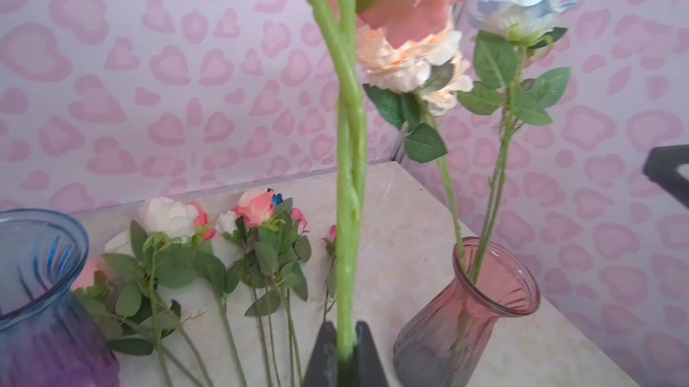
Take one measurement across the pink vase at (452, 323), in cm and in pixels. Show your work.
Physical span ≈ 22.8 cm
Edge pixels: (399, 382), (514, 257)
Span in pixels = √((514 − 399)² + (382 − 257)²) = 170 px
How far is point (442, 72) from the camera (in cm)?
22.2
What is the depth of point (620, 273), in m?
0.605
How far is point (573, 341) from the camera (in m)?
0.587
